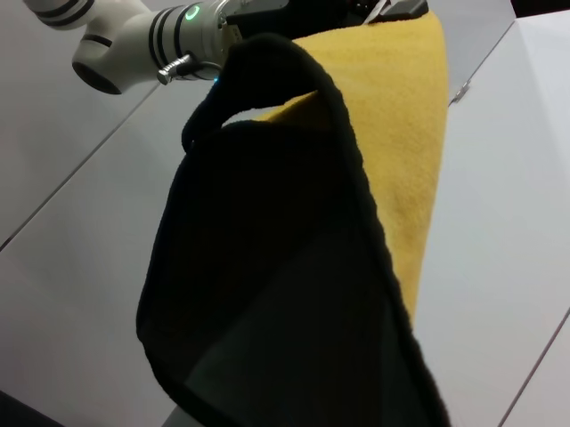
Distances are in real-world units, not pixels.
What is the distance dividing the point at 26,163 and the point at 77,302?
0.179 meters

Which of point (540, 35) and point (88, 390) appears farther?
point (540, 35)

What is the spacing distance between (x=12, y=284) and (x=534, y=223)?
62.3 cm

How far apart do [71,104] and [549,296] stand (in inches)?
22.78

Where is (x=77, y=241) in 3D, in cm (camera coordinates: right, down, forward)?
(-25.7, 3.2, 65.2)

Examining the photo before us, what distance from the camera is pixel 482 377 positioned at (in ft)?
1.955

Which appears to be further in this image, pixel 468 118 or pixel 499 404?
pixel 468 118

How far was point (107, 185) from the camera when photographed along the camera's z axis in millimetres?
660

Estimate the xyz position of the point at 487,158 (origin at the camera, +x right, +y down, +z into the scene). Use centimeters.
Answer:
(28.0, -8.0, 77.4)

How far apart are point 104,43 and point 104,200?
9.60 inches

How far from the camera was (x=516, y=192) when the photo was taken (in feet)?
2.331

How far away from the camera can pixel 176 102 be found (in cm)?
68.6

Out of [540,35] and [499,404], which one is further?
[540,35]

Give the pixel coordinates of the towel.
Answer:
(401, 107)

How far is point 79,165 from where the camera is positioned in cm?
63.7

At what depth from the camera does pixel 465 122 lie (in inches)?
33.25

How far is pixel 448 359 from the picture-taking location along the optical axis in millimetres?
629

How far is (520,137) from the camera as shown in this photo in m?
0.763
